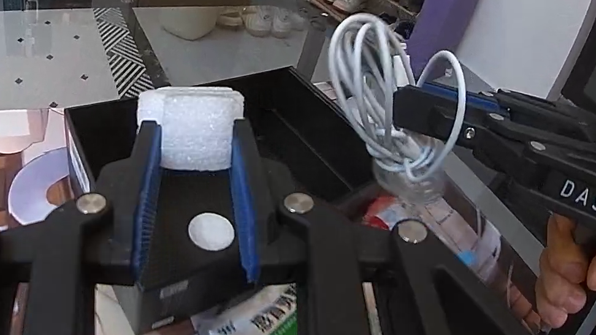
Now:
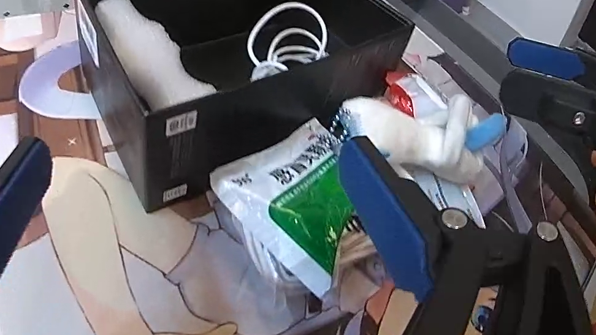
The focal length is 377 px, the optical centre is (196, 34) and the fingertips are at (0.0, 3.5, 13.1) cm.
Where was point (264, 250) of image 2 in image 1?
out of view
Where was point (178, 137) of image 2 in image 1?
[170, 297]
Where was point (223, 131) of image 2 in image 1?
[210, 286]
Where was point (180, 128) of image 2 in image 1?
[172, 291]
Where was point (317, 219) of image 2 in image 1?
out of view
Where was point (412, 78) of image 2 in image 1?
[393, 208]
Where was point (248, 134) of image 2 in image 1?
[232, 281]
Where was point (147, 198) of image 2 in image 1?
[138, 326]
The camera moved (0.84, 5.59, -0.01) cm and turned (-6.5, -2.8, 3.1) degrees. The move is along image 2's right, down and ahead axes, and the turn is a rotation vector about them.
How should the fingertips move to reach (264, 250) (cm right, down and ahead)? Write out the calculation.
In image 1: out of view, so can't triangulate
Depth ≈ 13.5 cm
Right of the camera ≈ 2.8 cm
Down from the camera ≈ 8.9 cm
Offset = (right, down, depth) - fingertips = (2.8, 8.9, 13.5) - (0.0, 3.5, 13.1) = (2.8, 5.4, 0.4) cm
If I closed now, would that point be between the fingertips? no
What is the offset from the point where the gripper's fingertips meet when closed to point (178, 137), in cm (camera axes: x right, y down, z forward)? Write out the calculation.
In image 1: (170, 297)
Lens distortion: too large to triangulate
Depth ≈ 14.6 cm
Right of the camera = (x - centre x) · depth / focal length = (178 - 196) · 14.6 / 377 = -0.7 cm
Down from the camera = (y - centre y) · depth / focal length = (137 - 34) · 14.6 / 377 = 4.0 cm
Offset = (right, down, depth) - fingertips = (-0.7, 4.0, 14.6) - (0.0, 3.5, 13.1) = (-0.7, 0.5, 1.5) cm
If I closed now, would that point be between the fingertips? maybe
